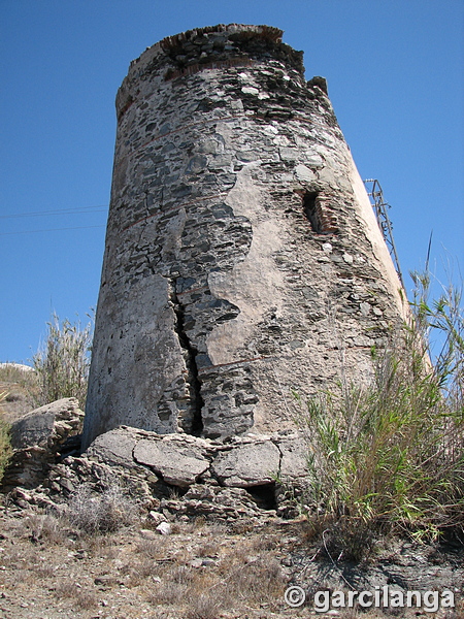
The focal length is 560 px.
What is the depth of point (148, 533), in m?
4.047
